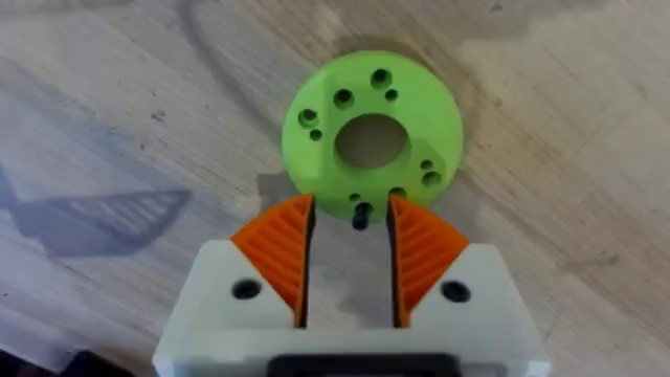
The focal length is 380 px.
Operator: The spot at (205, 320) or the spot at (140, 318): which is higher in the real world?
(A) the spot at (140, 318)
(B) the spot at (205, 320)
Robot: (B) the spot at (205, 320)
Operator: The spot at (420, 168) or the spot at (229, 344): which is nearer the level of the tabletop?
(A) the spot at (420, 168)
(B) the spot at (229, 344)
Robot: (A) the spot at (420, 168)
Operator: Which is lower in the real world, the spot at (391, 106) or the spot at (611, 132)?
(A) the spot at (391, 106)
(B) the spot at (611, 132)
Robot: (B) the spot at (611, 132)
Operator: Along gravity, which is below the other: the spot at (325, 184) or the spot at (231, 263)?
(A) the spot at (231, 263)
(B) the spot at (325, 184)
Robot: (B) the spot at (325, 184)
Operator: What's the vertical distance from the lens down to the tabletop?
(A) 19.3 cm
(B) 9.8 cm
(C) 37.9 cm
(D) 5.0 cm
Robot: (A) 19.3 cm
